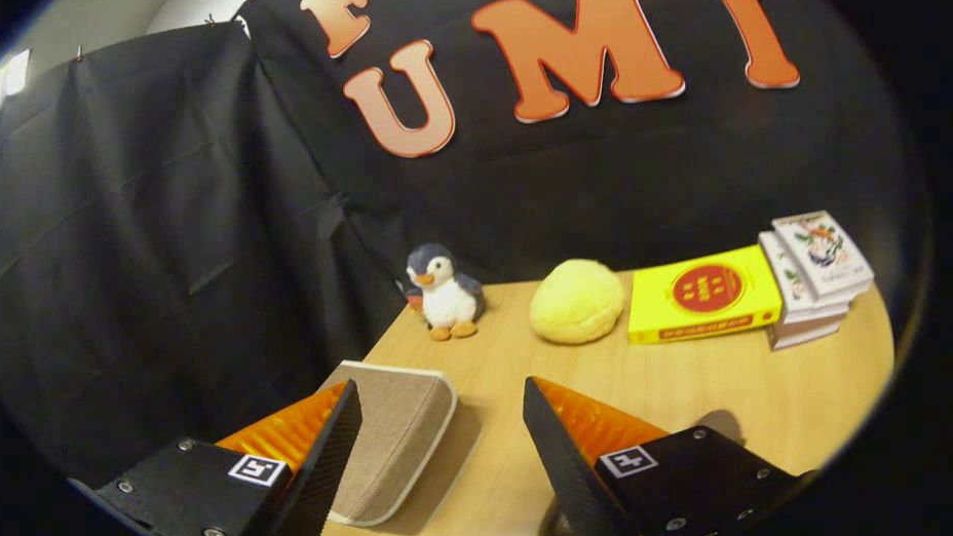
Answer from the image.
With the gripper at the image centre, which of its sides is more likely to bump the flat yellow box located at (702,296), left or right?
right
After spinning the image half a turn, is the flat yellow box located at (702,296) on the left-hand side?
yes
